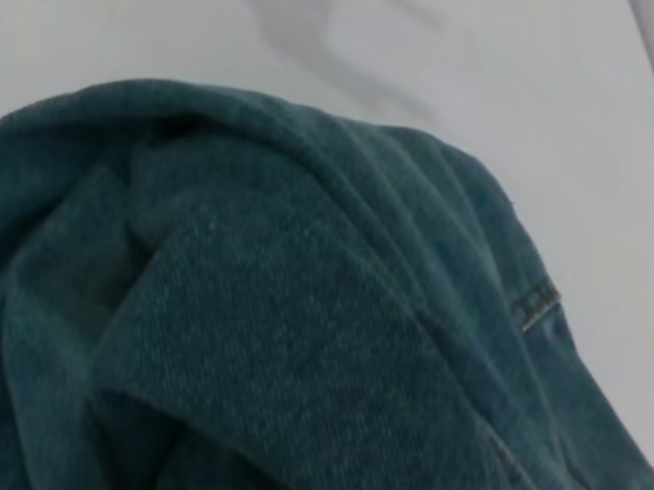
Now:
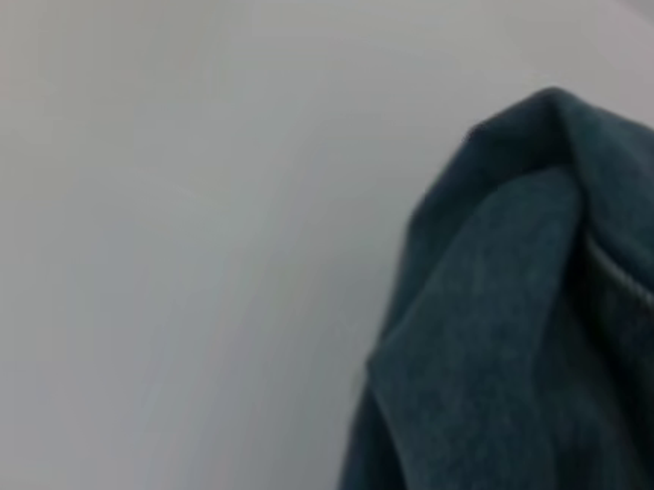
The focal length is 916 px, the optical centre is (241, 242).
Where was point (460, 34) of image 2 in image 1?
out of view
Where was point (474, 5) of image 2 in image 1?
out of view
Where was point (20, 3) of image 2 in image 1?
out of view
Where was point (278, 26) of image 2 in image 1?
out of view
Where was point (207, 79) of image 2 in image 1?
out of view
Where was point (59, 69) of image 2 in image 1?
out of view
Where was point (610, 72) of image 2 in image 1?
out of view
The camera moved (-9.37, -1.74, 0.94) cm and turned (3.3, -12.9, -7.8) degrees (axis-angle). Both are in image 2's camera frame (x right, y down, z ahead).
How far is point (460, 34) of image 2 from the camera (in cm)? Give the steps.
In image 1: out of view, so can't triangulate
Estimated depth ≈ 33.3 cm
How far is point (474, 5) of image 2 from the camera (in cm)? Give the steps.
In image 1: out of view, so can't triangulate
Estimated depth ≈ 34.5 cm
